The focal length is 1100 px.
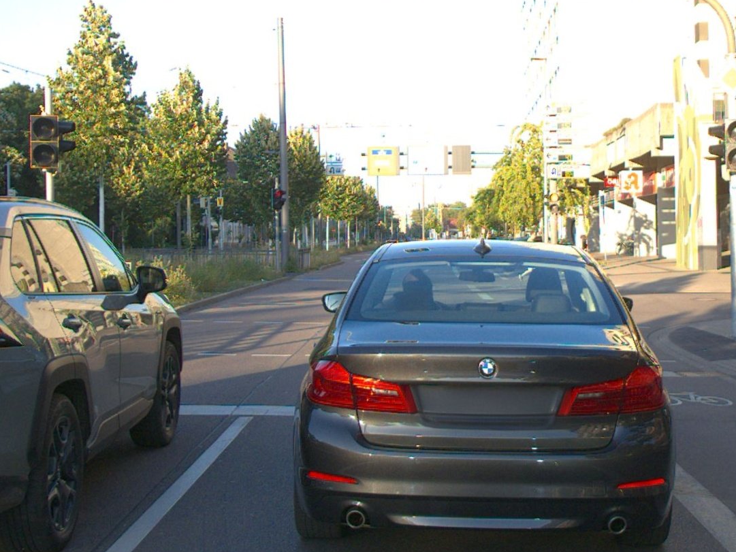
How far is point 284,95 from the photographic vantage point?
4485 cm

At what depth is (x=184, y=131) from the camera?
34.4 metres

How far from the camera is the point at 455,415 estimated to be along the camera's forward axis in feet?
15.4

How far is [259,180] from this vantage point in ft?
169

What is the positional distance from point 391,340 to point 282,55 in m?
41.1

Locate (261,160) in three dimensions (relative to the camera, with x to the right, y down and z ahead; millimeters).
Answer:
(-4989, -5127, 51582)

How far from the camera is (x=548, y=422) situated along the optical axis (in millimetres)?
4638

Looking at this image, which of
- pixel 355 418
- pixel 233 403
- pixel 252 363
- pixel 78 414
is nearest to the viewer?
pixel 355 418

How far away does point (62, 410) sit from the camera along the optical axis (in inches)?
211

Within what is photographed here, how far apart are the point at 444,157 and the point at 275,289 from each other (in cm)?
4551

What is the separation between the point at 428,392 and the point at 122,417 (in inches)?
102

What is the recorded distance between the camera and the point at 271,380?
1163cm

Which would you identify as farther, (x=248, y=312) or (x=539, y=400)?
(x=248, y=312)

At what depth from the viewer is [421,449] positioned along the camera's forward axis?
15.1 feet

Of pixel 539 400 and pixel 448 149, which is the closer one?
pixel 539 400

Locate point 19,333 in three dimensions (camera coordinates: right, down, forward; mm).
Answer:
(-1510, 235, 4864)

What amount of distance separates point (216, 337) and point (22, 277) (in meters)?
11.1

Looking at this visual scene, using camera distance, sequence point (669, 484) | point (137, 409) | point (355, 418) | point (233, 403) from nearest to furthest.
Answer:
point (669, 484) < point (355, 418) < point (137, 409) < point (233, 403)

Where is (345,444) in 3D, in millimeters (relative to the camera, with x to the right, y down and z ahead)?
(-92, 665, 4621)

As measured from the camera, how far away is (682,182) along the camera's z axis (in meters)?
44.0

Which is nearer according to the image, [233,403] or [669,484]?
[669,484]

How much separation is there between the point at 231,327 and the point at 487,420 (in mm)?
13731

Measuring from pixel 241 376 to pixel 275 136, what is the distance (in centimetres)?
4065
